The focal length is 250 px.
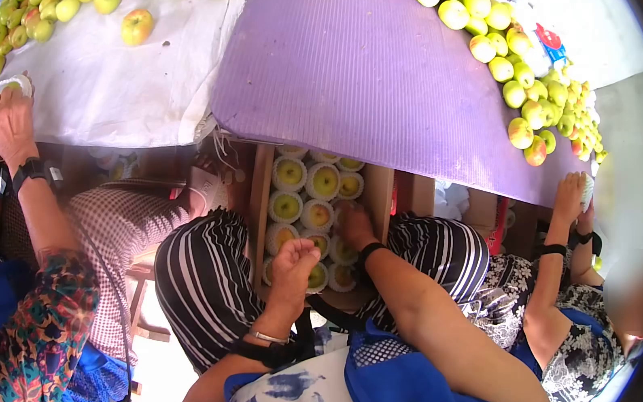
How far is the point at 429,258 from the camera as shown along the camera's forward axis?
1.326 ft

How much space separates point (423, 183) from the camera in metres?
0.597

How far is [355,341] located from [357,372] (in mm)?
63

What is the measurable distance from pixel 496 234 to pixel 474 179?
440mm

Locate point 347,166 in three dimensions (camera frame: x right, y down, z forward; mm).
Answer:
(69, -91, 650)

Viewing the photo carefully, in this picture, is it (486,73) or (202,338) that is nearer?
(202,338)

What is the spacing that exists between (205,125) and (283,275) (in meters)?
0.218

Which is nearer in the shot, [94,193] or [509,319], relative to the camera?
[94,193]

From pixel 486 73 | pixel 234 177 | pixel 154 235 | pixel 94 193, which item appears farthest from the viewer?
pixel 234 177

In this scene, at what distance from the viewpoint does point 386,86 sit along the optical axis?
35.0cm

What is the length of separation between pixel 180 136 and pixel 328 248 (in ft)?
1.435

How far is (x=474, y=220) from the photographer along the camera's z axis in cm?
69.4

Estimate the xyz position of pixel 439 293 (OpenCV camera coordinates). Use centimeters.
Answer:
(17.0, 13.2, 30.9)

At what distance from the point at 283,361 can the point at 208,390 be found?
112mm

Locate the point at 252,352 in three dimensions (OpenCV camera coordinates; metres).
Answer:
(-0.084, 0.200, 0.272)

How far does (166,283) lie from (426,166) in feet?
1.305

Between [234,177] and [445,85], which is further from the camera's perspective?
[234,177]

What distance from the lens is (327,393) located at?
209 millimetres

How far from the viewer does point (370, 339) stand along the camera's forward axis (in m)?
0.287

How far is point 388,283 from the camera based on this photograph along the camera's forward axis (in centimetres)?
37.3

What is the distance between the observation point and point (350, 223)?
0.548 meters

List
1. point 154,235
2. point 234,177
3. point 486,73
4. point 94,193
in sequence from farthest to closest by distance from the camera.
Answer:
1. point 234,177
2. point 486,73
3. point 154,235
4. point 94,193

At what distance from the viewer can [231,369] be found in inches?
9.83
